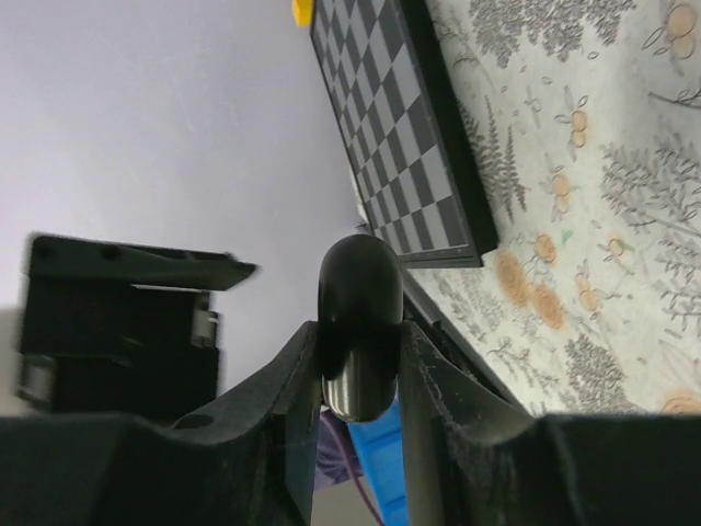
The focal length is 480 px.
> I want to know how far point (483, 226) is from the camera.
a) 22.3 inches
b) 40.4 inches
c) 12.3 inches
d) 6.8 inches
c) 12.3 inches
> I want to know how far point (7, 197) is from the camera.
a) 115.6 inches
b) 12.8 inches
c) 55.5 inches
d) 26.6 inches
d) 26.6 inches
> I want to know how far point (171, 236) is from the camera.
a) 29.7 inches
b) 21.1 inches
a) 29.7 inches
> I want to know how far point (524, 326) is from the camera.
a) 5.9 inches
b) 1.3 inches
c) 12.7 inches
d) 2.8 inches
c) 12.7 inches
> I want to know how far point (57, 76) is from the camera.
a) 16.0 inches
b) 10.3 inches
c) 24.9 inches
c) 24.9 inches
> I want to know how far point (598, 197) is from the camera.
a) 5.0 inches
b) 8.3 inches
b) 8.3 inches
